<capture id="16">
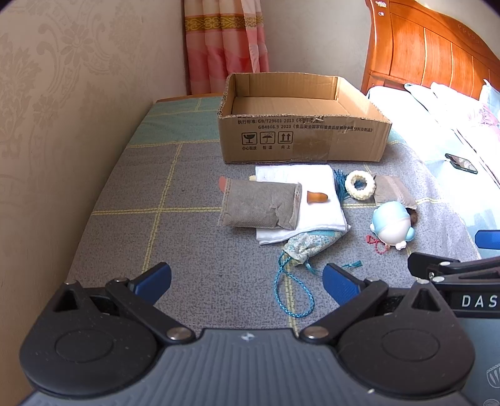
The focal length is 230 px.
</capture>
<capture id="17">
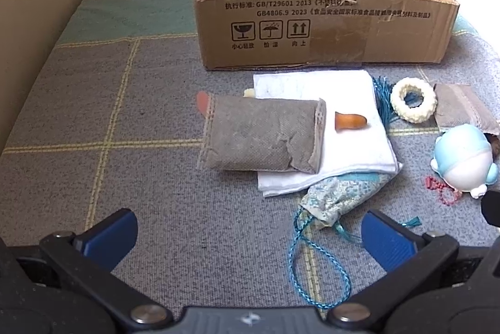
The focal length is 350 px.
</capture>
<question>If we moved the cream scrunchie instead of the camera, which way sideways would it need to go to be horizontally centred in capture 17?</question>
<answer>left</answer>
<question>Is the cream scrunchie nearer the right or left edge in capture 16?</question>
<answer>right</answer>
